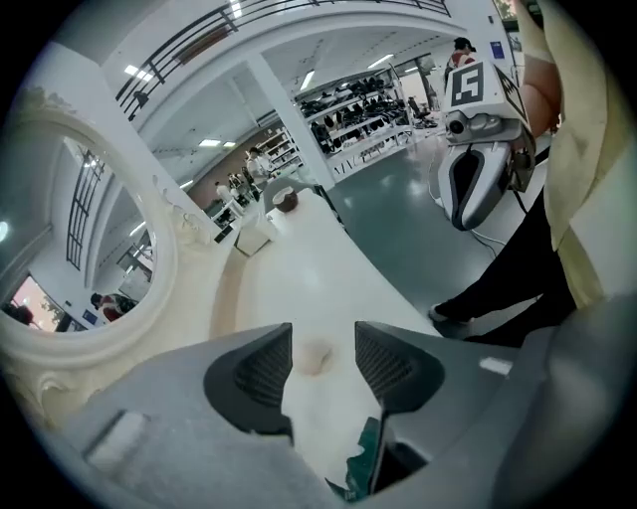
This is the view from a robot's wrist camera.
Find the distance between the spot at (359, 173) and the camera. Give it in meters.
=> 2.510 meters.
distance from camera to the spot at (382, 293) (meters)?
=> 0.212 meters.
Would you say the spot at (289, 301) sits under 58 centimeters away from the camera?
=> Yep.
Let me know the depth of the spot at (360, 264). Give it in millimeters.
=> 266 millimeters.
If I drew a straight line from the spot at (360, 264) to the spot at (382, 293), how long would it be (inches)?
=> 2.8 inches.
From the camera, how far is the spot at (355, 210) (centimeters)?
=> 175.6 centimeters.
